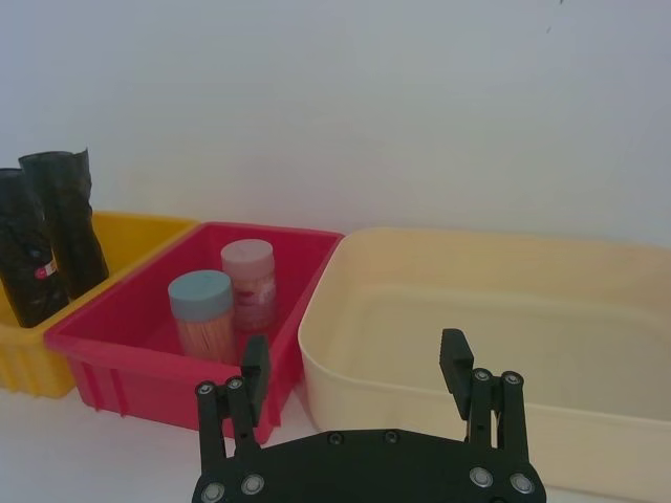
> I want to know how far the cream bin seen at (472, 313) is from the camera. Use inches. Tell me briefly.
Maybe 17.1 inches.
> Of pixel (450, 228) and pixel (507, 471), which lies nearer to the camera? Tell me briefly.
It looks like pixel (507, 471) is nearer.
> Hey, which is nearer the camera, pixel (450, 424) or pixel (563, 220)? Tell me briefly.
Pixel (450, 424), I think.
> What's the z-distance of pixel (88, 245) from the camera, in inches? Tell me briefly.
16.9 inches, roughly.
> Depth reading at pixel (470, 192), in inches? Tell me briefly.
Estimated at 18.7 inches.
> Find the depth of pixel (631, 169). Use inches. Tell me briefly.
About 16.3 inches.
